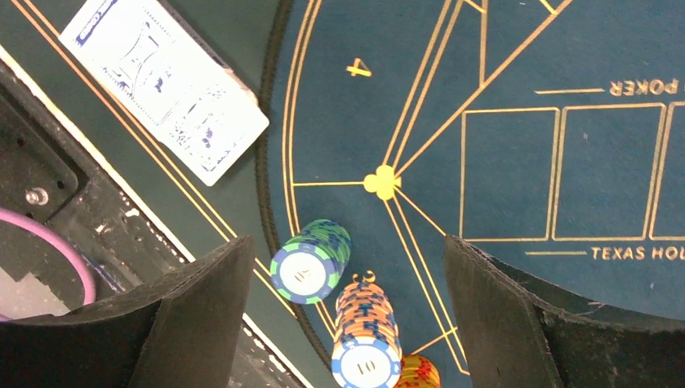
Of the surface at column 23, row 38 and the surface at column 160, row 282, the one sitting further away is the surface at column 23, row 38.
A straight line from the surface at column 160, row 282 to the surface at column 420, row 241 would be 19 cm long.
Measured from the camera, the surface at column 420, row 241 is 25 cm away.
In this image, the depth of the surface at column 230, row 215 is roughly 27 cm.
